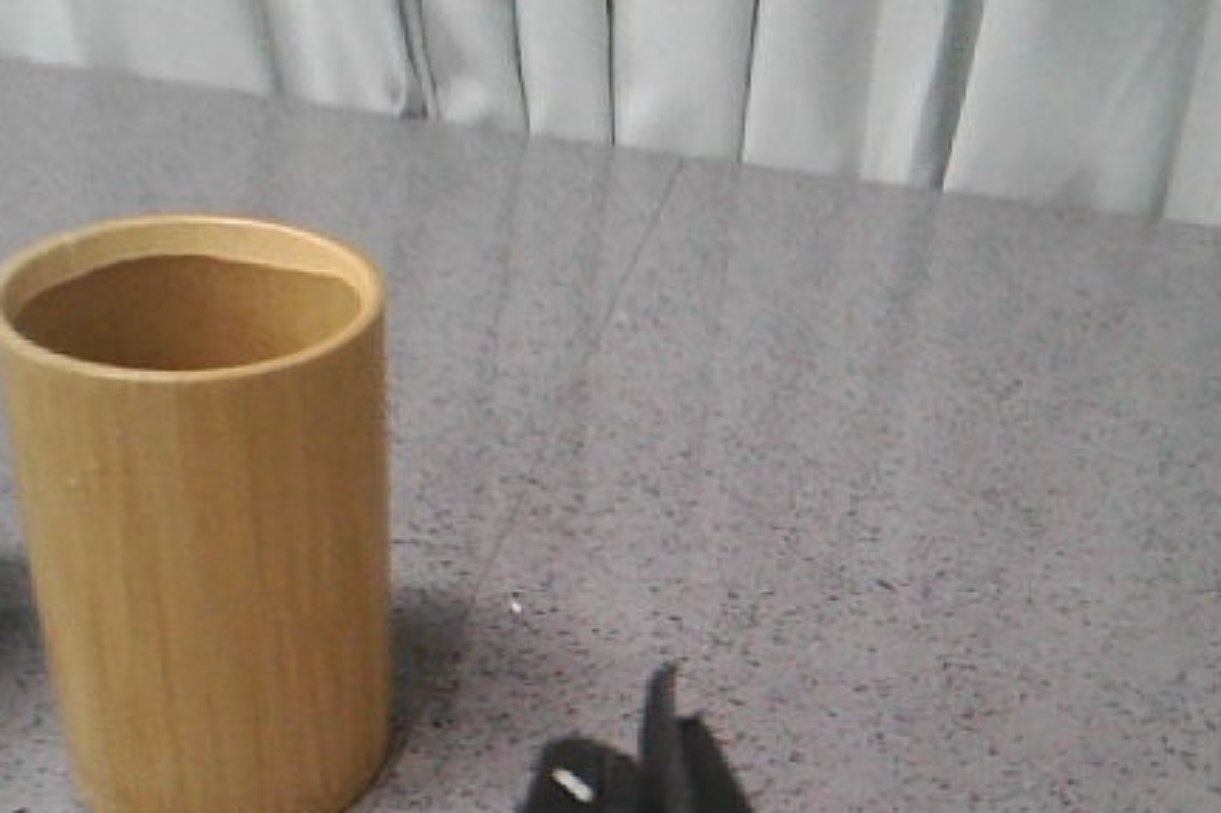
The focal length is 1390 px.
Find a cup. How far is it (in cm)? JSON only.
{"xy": [228, 341], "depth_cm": 34.3}
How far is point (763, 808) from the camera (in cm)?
35.8
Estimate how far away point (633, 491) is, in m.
0.480
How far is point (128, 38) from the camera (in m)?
0.799
